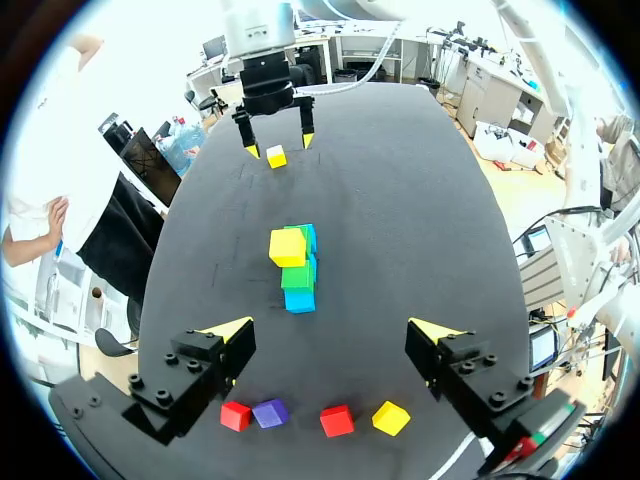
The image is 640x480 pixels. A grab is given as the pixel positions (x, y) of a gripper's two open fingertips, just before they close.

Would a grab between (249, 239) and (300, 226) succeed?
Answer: No

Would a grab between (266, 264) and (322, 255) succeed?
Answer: Yes

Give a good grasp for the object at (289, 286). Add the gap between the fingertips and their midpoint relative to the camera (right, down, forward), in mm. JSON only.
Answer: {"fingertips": [[269, 263], [318, 259]], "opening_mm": 55, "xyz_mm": [-40, 19, 226]}

